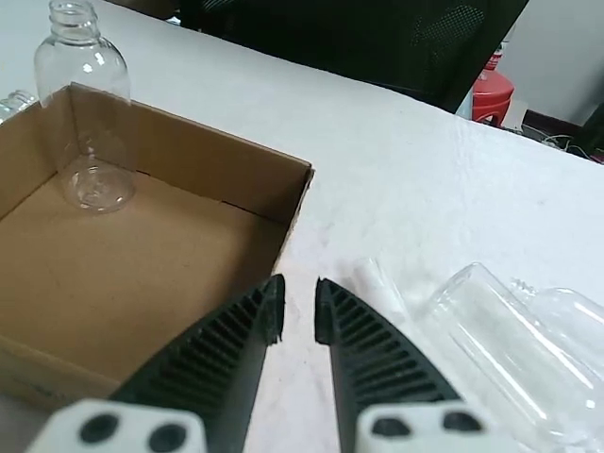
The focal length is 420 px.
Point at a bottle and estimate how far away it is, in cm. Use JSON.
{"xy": [80, 66], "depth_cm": 20.2}
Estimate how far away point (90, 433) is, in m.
0.068
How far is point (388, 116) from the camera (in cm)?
41.5
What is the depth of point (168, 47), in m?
0.405
